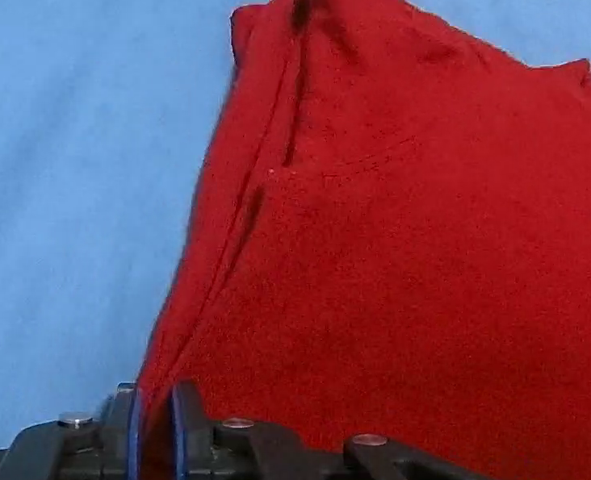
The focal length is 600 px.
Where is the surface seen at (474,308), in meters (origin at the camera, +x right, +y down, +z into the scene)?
(0.060, 0.022, 0.192)

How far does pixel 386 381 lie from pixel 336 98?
0.354ft

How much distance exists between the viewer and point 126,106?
0.192 m

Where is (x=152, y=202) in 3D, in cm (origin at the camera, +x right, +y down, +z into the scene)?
(-4.2, -1.1, 17.5)

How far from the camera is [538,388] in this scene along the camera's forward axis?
0.189m

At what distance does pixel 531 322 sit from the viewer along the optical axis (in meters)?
0.200

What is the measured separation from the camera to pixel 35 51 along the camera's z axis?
186mm

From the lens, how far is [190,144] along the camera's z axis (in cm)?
19.6

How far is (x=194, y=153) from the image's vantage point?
0.194 meters

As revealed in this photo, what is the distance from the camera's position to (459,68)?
27.2 cm

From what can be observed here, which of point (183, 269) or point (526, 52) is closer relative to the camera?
point (183, 269)

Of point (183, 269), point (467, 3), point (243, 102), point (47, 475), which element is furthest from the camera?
point (467, 3)

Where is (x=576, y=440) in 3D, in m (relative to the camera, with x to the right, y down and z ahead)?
(0.101, 0.066, 0.186)

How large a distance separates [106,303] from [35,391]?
3.1 centimetres

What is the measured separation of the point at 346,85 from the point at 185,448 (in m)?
0.165

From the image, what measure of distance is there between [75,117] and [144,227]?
0.149 ft

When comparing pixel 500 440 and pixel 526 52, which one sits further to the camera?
pixel 526 52

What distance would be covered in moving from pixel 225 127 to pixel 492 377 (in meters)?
0.121

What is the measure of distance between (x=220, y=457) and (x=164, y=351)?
0.178ft

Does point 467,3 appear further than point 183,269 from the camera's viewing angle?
Yes

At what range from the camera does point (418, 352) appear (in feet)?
0.583

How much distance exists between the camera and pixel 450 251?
200 millimetres

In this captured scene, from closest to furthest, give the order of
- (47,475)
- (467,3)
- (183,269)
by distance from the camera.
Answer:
(47,475) → (183,269) → (467,3)
